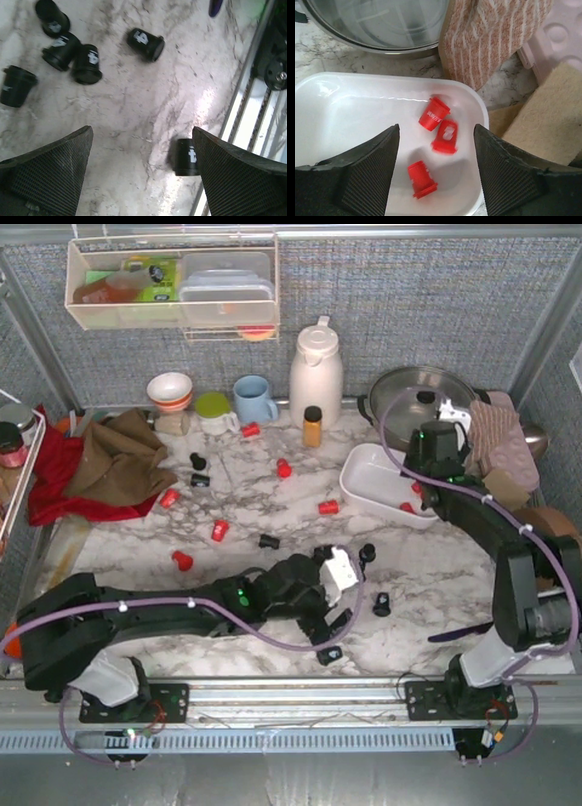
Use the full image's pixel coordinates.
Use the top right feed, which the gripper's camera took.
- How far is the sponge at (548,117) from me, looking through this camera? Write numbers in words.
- twenty-two centimetres
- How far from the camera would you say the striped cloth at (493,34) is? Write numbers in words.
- twenty-two centimetres
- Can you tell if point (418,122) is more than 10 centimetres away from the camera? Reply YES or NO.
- YES
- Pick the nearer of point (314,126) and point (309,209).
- point (309,209)
